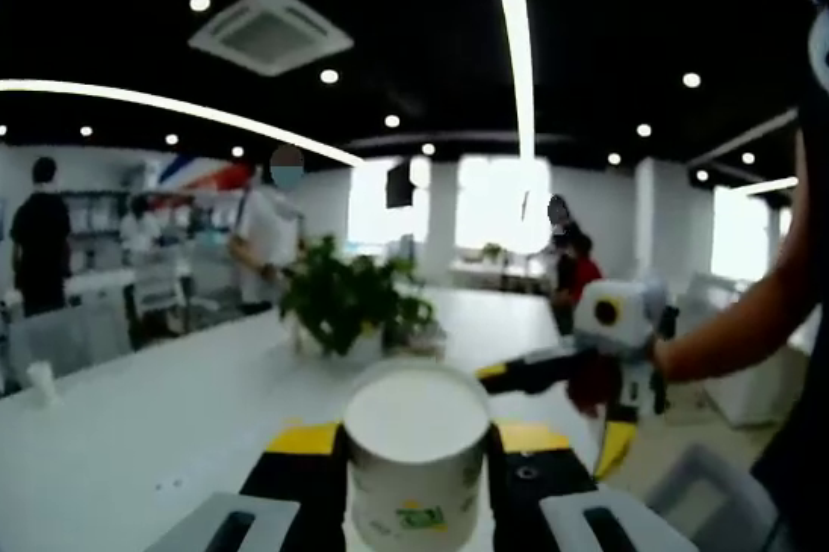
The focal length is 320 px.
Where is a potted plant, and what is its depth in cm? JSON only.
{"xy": [339, 300], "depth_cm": 70.2}
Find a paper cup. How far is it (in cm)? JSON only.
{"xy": [416, 421], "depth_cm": 9.9}
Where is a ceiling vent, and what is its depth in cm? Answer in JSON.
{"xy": [270, 32], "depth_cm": 148.6}
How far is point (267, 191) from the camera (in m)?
1.430
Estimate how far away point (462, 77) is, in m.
2.953
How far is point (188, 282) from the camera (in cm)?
233.2
